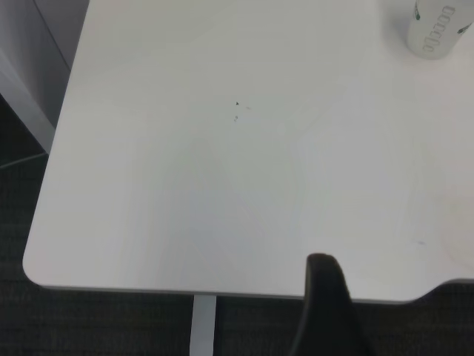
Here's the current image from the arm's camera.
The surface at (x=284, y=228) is 0 millimetres above the table.
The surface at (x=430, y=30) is 45 millimetres above the table.
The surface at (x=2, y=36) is 76 millimetres above the table.
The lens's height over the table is 479 millimetres.
